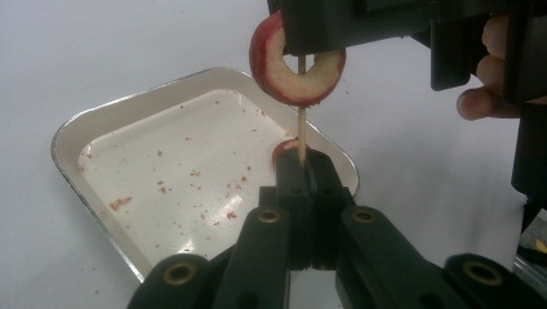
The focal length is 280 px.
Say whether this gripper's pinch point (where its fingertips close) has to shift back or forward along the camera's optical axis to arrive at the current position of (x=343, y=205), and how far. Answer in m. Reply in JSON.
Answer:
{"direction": "back", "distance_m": 0.035}

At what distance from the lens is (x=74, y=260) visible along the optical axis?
0.137 meters

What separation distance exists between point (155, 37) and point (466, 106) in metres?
0.258

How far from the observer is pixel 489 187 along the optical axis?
0.256 m

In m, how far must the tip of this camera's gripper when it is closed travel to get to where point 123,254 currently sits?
0.087

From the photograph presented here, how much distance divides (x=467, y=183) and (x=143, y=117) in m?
0.278

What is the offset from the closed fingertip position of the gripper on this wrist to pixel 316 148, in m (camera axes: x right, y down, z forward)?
(0.024, -0.012, 0.104)

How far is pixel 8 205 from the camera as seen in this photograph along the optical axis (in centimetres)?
14.4

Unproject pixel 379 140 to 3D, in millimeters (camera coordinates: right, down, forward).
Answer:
(98, -13, 257)

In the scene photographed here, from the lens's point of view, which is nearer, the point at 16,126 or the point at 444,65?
the point at 444,65

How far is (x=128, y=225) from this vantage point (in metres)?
0.150

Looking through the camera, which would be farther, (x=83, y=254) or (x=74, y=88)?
(x=74, y=88)

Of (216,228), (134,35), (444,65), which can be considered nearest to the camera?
(444,65)

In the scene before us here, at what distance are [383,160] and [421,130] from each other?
0.074 meters

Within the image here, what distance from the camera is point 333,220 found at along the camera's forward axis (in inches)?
3.07

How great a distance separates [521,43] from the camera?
84 millimetres

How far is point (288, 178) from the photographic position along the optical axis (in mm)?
90

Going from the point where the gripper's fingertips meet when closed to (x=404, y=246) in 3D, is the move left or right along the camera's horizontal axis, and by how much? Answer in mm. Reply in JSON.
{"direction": "right", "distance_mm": 18}

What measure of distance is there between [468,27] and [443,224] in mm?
146

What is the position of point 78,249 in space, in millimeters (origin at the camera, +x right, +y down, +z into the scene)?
(-99, 48, 140)

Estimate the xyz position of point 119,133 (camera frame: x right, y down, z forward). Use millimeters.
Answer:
(-102, -14, 184)

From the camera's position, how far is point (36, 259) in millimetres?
133

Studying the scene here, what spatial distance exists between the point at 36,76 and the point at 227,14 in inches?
8.02

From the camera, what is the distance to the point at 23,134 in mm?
170

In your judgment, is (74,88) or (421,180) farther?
(421,180)

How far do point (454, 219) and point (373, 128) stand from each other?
102mm

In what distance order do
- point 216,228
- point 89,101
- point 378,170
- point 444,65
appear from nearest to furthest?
point 444,65, point 216,228, point 89,101, point 378,170
